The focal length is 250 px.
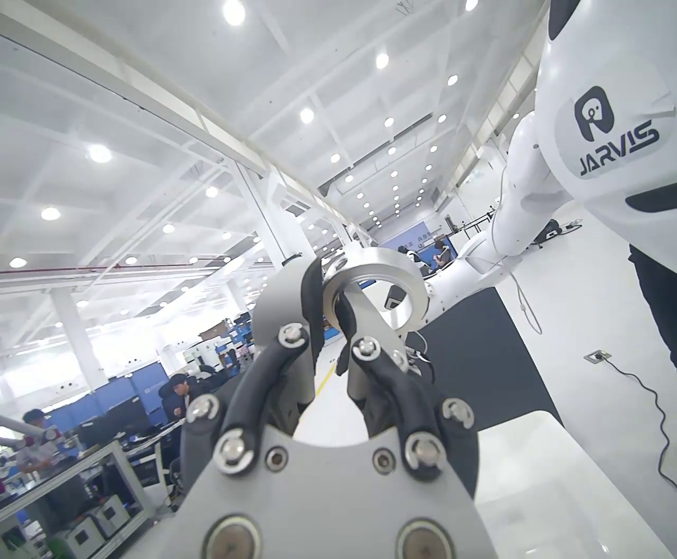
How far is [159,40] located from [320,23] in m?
2.539

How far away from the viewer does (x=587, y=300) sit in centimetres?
225.0

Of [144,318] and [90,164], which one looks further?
[144,318]

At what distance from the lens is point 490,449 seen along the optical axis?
1.789 ft

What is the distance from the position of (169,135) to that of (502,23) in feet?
23.762

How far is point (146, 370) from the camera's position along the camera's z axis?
5.807 meters

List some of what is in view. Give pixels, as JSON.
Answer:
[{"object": "wide metal ring", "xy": [390, 277]}]

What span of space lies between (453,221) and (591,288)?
5279 millimetres

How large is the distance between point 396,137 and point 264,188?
419.3 cm

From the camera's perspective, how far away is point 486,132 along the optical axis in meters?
7.305

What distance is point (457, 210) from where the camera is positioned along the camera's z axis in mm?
7467

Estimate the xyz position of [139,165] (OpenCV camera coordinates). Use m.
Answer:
(-3.802, -2.328, 4.853)

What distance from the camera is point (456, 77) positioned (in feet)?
19.605

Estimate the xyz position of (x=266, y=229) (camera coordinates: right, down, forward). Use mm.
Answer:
(-1563, -1302, 6210)

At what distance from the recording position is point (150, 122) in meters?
4.078

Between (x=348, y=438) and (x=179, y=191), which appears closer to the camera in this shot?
(x=348, y=438)

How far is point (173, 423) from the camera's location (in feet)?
8.745

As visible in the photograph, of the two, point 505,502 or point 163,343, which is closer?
point 505,502
